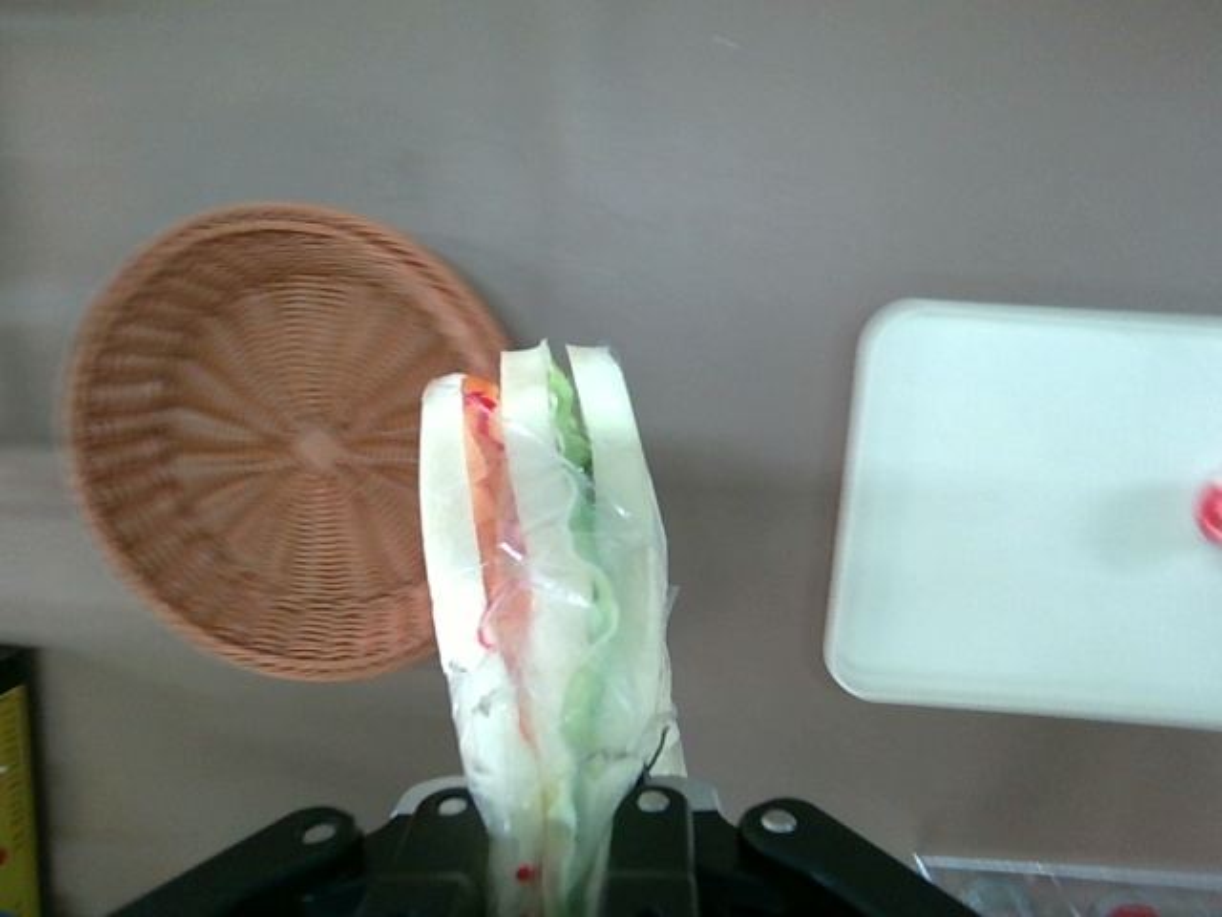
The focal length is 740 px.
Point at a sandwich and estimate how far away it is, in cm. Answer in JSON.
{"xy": [545, 574], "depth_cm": 14.1}
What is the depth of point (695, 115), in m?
0.453
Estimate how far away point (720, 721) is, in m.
0.524
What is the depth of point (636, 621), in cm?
14.0
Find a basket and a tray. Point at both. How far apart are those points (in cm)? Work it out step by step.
Basket: at (249, 440), depth ≈ 49.1 cm
Tray: at (1032, 516), depth ≈ 48.3 cm
Difference across the image ≈ 51.9 cm
Depth difference = 49.1 - 48.3 = 0.8 cm
Total distance = √(difference across the image² + depth difference²) = √(51.9² + 0.8²) = 51.9 cm
